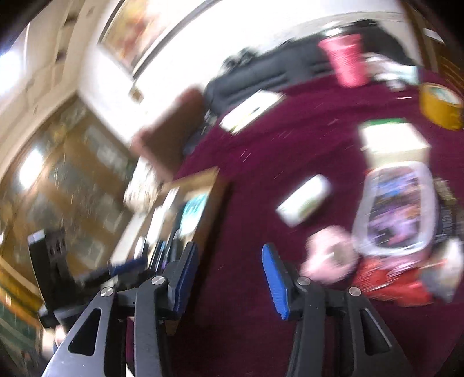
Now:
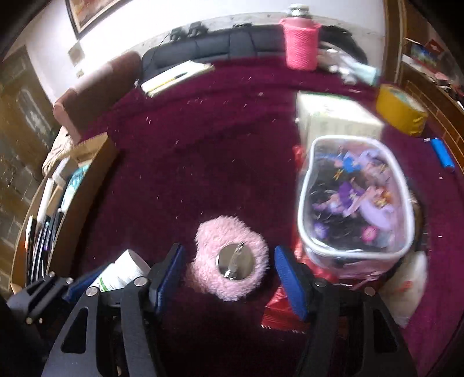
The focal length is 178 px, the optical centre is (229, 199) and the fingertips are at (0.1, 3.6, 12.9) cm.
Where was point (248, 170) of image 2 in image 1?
[337, 194]
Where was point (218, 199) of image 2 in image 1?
[319, 217]
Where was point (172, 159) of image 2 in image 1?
[278, 189]
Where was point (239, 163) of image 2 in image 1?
[331, 188]
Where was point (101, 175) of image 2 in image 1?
[217, 203]
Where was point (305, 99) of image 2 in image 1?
[372, 130]
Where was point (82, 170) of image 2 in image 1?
[197, 200]
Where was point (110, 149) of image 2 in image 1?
[220, 181]
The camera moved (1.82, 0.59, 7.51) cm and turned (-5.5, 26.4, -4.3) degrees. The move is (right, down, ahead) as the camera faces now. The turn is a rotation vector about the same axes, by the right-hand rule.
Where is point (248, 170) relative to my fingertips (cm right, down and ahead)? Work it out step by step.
Same point in image 1: (337, 194)
Lens distortion: noticeable, but triangulation still works here
Corrected for the turn = (337, 194) rotated by (5.5, -26.4, 4.3) degrees = (245, 183)
Parallax in y = 183 − 170 = 13 px
Pixels from centre = 183 − 199 = -16 px
Depth = (focal length × move down − pixels from centre × move ahead) ÷ parallax = (178 × 0.59 − (-16) × 7.51) ÷ 13 = (105.02 − (-120.16)) ÷ 13 = 225.18 ÷ 13 = 17.3 cm
Right of the camera = (x − centre x) × depth ÷ focal length = (248 − 229) × 17.3 ÷ 178 = 1.8 cm
Down from the camera = (y − centre y) × depth ÷ focal length = (170 − 199) × 17.3 ÷ 178 = -2.8 cm
Offset = (right, down, depth) − fingertips = (1.8, -2.8, 17.3) − (0.1, 3.6, 12.9) = (1.7, -6.4, 4.4) cm
Would closing now pinch that exact spot? no
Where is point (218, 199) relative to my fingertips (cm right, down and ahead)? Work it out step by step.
Same point in image 1: (319, 217)
Lens distortion: too large to triangulate
Depth by eye ≈ 15.9 cm
Right of the camera = (x − centre x) × depth ÷ focal length = (218 − 229) × 15.9 ÷ 178 = -1.0 cm
Down from the camera = (y − centre y) × depth ÷ focal length = (199 − 199) × 15.9 ÷ 178 = 0.0 cm
Offset = (right, down, depth) − fingertips = (-1.0, 0.0, 15.9) − (0.1, 3.6, 12.9) = (-1.1, -3.6, 3.0) cm
Would closing now pinch that exact spot? no
